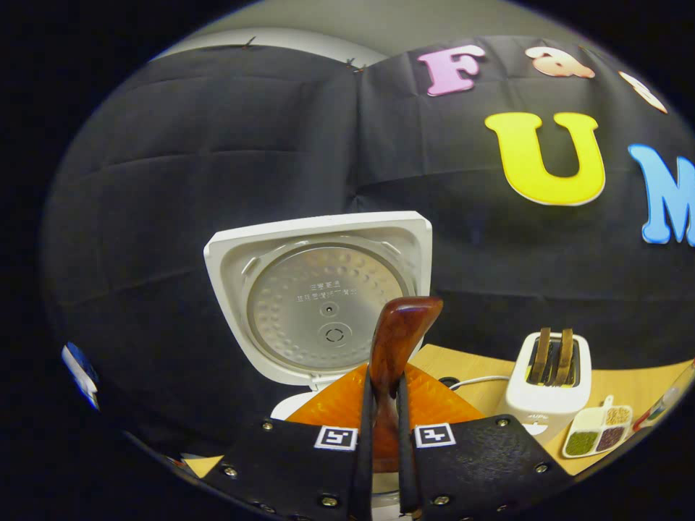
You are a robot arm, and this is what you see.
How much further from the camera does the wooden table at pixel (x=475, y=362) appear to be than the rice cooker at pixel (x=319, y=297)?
Looks like 211 mm.

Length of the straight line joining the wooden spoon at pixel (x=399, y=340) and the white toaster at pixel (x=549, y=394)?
approx 254 mm

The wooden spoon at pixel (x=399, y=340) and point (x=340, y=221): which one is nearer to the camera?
The wooden spoon at pixel (x=399, y=340), by the look of it.

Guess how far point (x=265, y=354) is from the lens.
About 253 mm from the camera.

